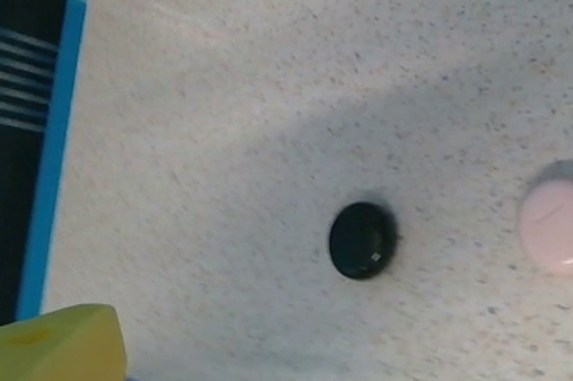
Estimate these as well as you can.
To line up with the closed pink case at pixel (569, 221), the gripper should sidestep right.
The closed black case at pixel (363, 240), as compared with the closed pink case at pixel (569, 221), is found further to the left in the image.
